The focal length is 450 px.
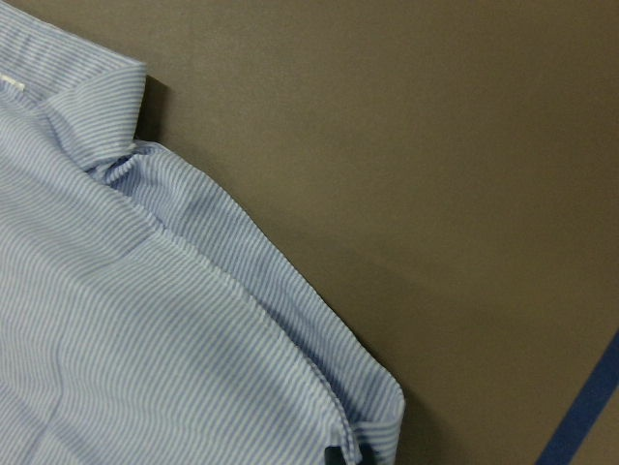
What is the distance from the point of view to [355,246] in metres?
0.20

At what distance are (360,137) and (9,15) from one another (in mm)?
217

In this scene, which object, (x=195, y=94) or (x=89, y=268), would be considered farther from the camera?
(x=195, y=94)

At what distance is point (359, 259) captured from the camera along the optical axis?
0.20m

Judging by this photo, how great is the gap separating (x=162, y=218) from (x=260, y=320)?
72 mm

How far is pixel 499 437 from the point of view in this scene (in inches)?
7.16

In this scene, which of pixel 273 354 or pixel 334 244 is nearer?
pixel 273 354

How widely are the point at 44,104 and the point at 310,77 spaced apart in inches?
5.62

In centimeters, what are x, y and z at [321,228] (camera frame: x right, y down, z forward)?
(0.5, -0.1, 20.7)

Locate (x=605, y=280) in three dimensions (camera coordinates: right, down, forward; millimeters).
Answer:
(119, 20, 179)

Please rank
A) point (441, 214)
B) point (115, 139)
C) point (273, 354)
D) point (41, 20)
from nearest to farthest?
point (273, 354), point (441, 214), point (115, 139), point (41, 20)

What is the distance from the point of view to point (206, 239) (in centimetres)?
20.8

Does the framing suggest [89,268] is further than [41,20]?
No

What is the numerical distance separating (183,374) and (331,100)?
0.14 m

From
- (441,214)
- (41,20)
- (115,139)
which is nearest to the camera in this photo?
(441,214)

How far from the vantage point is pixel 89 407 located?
19.5 cm

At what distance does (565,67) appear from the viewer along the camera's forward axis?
192 millimetres

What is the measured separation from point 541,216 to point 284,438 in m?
0.14

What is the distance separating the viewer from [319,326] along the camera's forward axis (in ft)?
0.62

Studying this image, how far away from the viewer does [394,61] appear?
0.21 metres

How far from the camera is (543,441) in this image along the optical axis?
17.8 centimetres

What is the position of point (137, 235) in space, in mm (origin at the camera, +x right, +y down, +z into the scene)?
(-80, 2, 208)

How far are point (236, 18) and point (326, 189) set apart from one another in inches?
3.98
